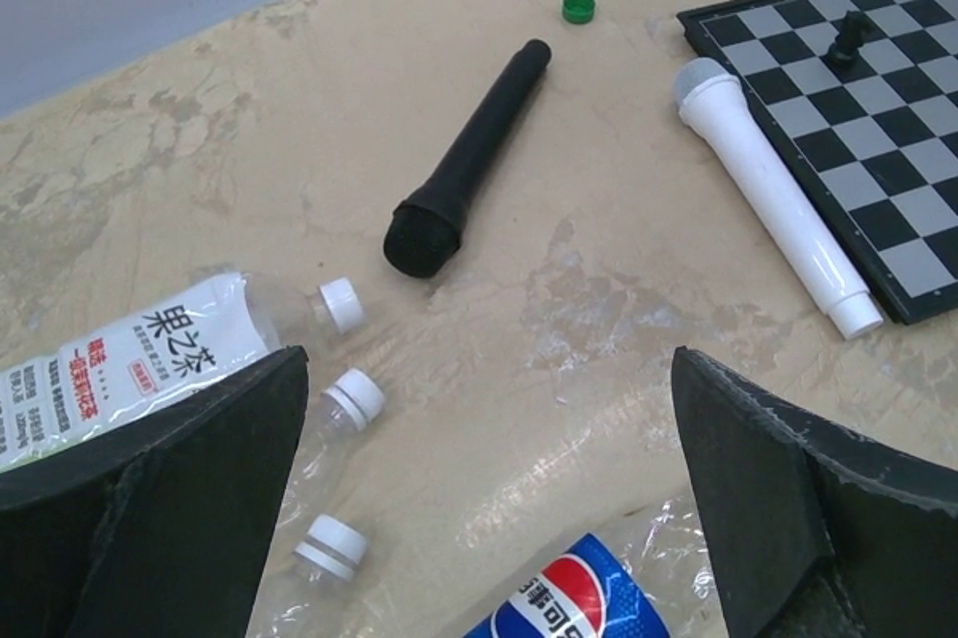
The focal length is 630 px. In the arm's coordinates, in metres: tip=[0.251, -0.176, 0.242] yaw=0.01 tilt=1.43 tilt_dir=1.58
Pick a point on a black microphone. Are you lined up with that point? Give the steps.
Black microphone: at (427, 223)
Spot straight below the gripper: (511, 536)
Gap right in the image ≈ -0.051 m
Gap up in the image ≈ 0.177 m
Image right, in the arm's axes = (cos(yaw), sin(yaw)) = (cos(0.01), sin(0.01)) = (1.000, 0.010)
Image up, in the arm's axes = (-sin(yaw), cos(yaw)) = (-0.010, 1.000)
Move = gap right × image right + gap up × image up = -0.051 × (1.000, 0.010) + 0.177 × (-0.010, 1.000) = (-0.053, 0.176) m
Target = tip + move = (0.251, -0.176) + (-0.053, 0.176) = (0.198, 0.000) m
Length of the move = √((-0.053)² + 0.176²) = 0.184 m
Lined up (within 0.02 m)? 0.184 ≥ 0.02, so no
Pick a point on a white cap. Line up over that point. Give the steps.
White cap: at (339, 293)
Spot straight below the gripper: (511, 536)
Gap right in the image ≈ -0.097 m
Gap up in the image ≈ 0.121 m
Image right, in the arm's axes = (cos(yaw), sin(yaw)) = (cos(0.01), sin(0.01)) = (1.000, 0.010)
Image up, in the arm's axes = (-sin(yaw), cos(yaw)) = (-0.010, 1.000)
Move = gap right × image right + gap up × image up = -0.097 × (1.000, 0.010) + 0.121 × (-0.010, 1.000) = (-0.098, 0.120) m
Target = tip + move = (0.251, -0.176) + (-0.098, 0.120) = (0.153, -0.056) m
Length of the move = √((-0.098)² + 0.120²) = 0.155 m
Lined up to begin with (within 0.02 m)? 0.155 ≥ 0.02, so no
